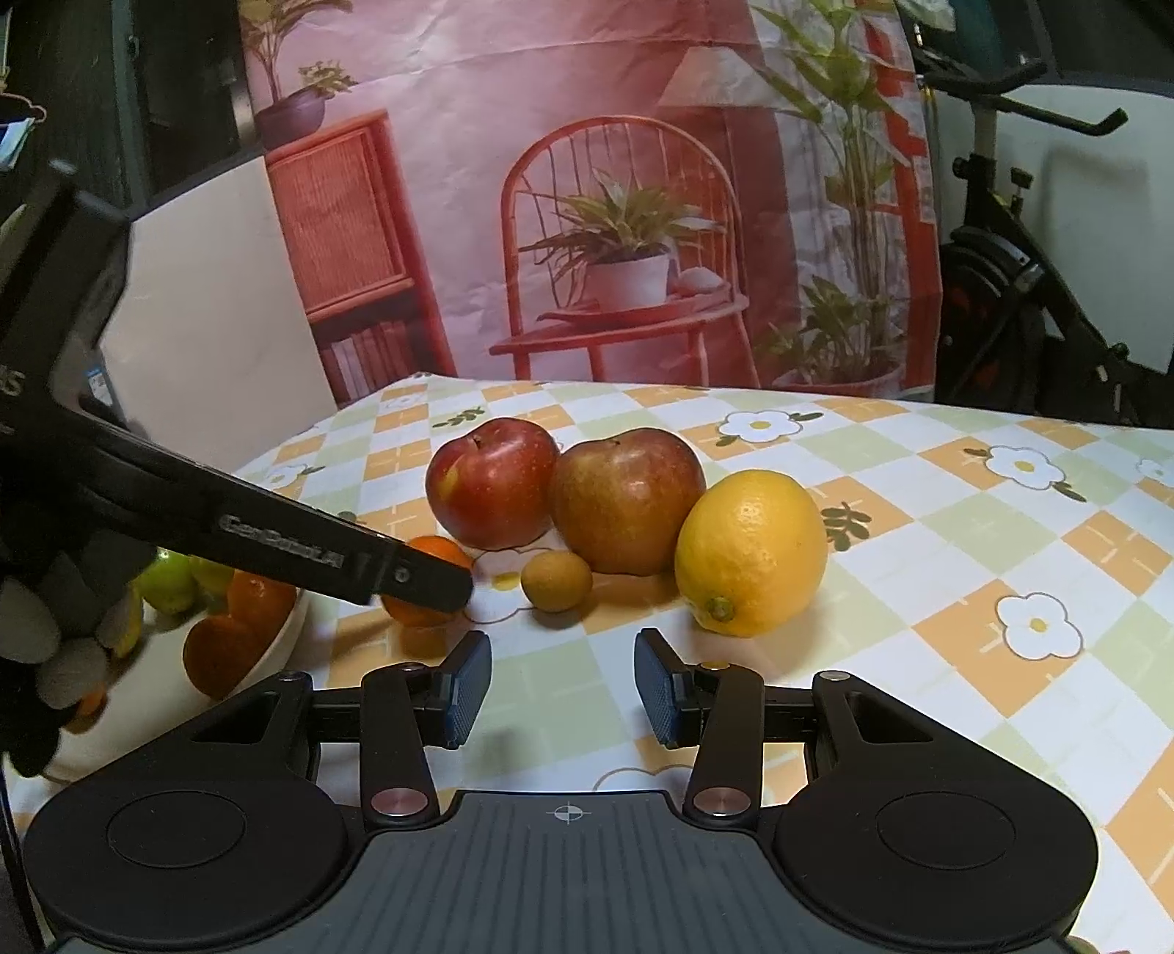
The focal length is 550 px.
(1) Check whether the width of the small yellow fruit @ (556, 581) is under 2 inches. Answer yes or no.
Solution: yes
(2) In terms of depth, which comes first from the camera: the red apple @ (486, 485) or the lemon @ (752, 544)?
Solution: lemon
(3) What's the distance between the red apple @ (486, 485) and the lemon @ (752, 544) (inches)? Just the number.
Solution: 4.7
